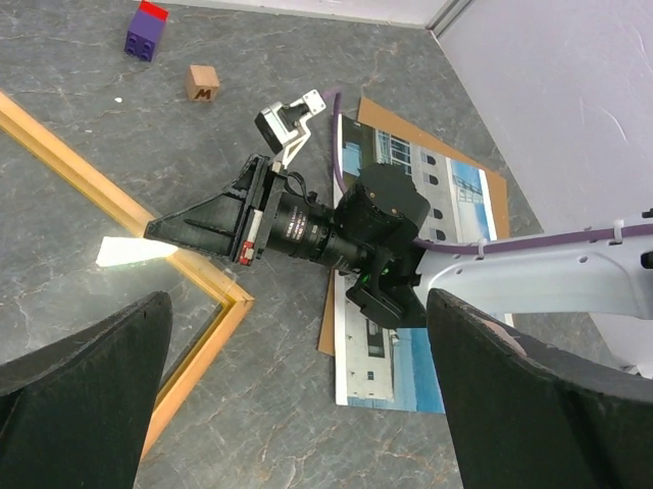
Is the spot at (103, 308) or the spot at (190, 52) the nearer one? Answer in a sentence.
The nearer one is the spot at (103, 308).
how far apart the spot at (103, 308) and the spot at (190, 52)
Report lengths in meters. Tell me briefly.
0.343 metres
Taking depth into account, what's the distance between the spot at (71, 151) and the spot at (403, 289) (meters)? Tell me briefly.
About 0.336 metres apart.
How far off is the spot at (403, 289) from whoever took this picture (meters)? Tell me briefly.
Somewhere near 0.404 metres.
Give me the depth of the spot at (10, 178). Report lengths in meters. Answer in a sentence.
Its depth is about 0.382 metres.
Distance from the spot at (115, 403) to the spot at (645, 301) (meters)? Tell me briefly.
Approximately 0.328 metres.
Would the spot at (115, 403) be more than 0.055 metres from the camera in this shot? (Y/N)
Y.
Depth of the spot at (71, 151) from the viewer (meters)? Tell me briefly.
Roughly 0.402 metres from the viewpoint.
